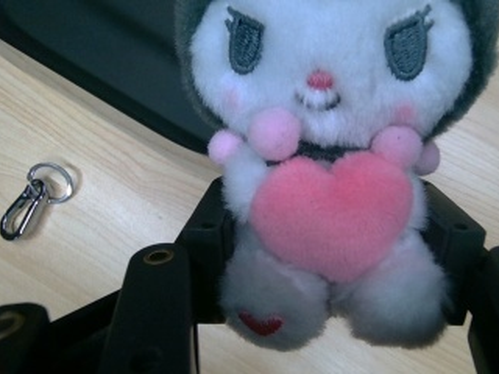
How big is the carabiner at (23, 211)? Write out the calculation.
Physical size ≈ 4.5 cm
Edge pixels: (3, 237), (44, 186)
Size in pixels = sqrt((44 - 3)^2 + (237 - 186)^2) = 65 px
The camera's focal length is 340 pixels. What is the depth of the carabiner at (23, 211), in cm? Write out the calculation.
Depth = focal length * physical size / size in pixels = 340 * 4.5 / 65 = 23.5 cm
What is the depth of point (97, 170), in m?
0.243
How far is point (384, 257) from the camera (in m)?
0.066
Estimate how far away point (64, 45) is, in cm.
24.5
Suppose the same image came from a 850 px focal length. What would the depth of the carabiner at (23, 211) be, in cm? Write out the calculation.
Depth = focal length * physical size / size in pixels = 850 * 4.5 / 65 = 58.8 cm
